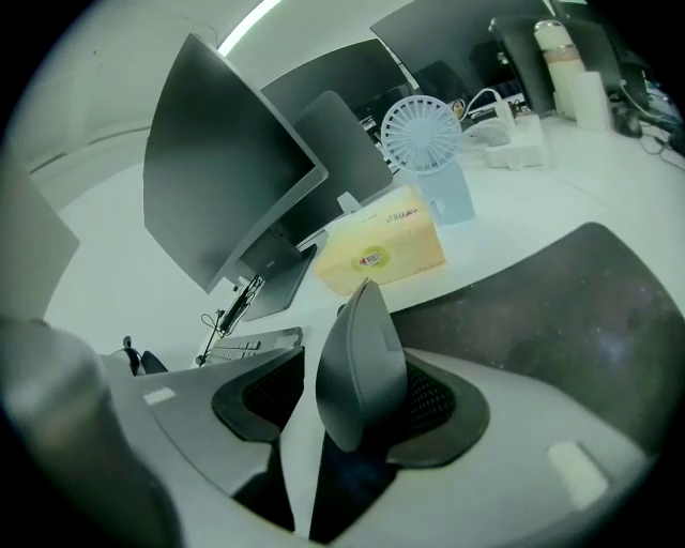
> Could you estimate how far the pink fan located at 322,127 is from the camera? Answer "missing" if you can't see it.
missing
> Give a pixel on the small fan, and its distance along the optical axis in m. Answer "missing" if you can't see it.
423,134, 0.106 m
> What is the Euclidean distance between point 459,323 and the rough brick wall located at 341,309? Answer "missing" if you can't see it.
missing
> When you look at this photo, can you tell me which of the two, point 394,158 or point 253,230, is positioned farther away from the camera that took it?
point 253,230
